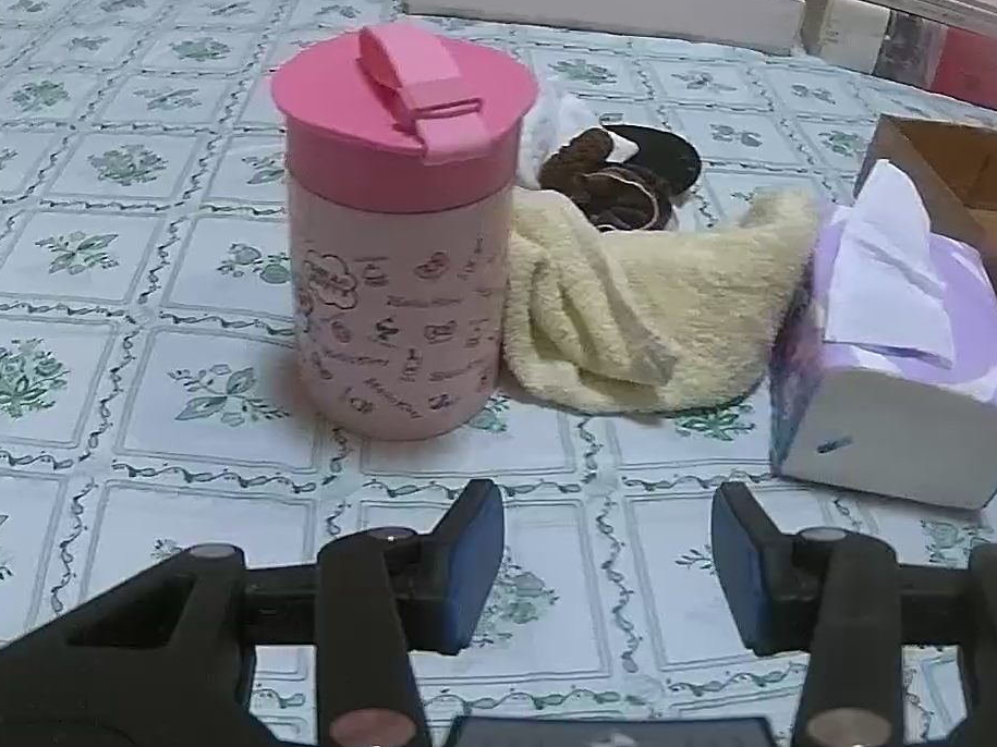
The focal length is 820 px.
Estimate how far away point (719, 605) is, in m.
0.279
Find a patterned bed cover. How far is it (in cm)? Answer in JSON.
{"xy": [37, 267], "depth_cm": 32.9}
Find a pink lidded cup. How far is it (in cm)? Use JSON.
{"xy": [399, 234], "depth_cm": 25.6}
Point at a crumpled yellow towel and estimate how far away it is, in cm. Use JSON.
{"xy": [633, 306], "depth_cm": 33.8}
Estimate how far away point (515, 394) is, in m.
0.344
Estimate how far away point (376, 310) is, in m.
0.273
